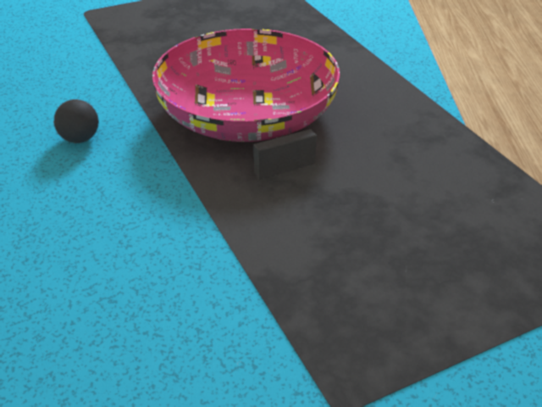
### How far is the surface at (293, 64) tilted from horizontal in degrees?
46

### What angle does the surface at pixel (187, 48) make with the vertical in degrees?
8

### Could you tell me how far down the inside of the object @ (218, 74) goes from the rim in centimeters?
4.4

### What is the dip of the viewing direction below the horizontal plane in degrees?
40

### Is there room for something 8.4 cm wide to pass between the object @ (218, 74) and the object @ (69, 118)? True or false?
False

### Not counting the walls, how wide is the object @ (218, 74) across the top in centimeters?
17.1

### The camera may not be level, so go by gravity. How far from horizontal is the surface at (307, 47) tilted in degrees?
83

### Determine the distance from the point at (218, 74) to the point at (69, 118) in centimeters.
17.1

